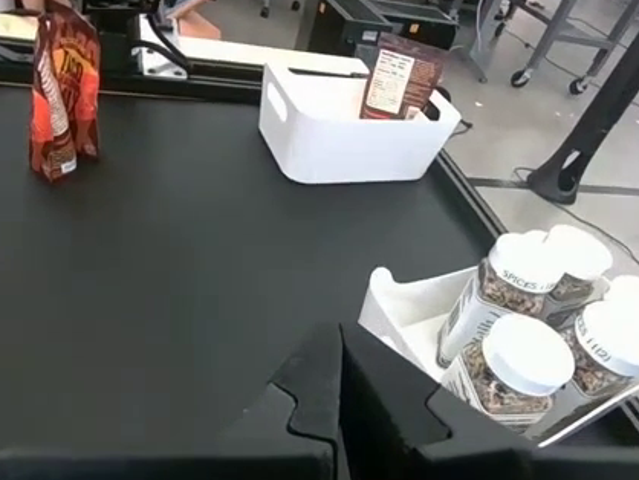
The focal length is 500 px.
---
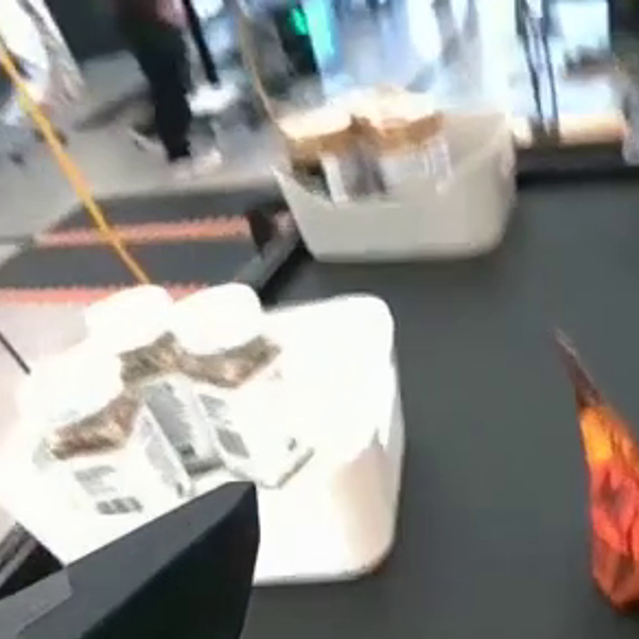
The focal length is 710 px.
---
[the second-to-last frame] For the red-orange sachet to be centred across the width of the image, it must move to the right.
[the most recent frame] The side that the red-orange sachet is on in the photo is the right.
